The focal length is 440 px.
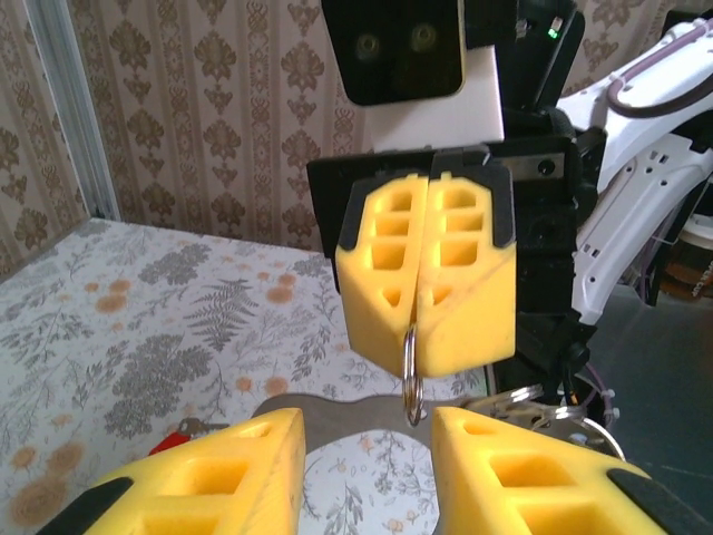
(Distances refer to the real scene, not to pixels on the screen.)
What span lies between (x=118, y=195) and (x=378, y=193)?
2.859 feet

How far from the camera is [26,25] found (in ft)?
2.171

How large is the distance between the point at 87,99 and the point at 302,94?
1.260 feet

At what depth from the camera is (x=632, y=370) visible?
0.604 metres

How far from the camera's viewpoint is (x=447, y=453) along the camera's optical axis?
3.07 inches

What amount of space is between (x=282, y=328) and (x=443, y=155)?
19.47 inches

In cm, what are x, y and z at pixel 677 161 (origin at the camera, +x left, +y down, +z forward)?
(-28.8, -9.7, 38.9)

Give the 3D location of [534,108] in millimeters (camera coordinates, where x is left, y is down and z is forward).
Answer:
(-88, -81, 218)

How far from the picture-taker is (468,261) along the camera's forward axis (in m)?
0.119

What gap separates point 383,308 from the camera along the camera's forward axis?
0.108 metres

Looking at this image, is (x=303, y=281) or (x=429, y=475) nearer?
(x=429, y=475)

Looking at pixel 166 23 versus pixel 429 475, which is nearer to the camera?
pixel 429 475

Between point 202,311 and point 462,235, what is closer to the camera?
point 462,235

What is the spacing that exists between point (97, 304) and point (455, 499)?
0.668m

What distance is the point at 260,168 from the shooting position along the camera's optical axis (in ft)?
2.547

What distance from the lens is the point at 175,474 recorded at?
0.067m

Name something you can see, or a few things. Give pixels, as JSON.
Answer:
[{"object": "keyring", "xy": [412, 370]}]

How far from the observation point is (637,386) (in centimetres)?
58.1
